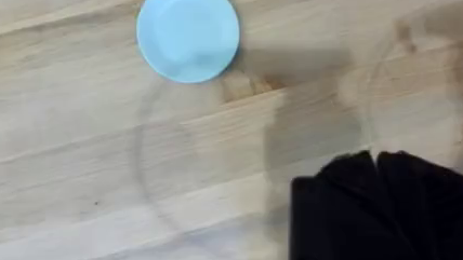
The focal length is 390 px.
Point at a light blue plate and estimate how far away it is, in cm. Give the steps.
Position in the image: (187, 29)
Edge pixels: (135, 31), (239, 31)
Size in pixels = 239 - 135 = 104 px
Real size ≈ 11.6 cm
Distance = focal length × real size / size in pixels = 390 × 11.6 / 104 = 43.5 cm
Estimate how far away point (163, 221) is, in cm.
47.1
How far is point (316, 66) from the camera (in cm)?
46.7
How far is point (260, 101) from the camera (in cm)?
46.7
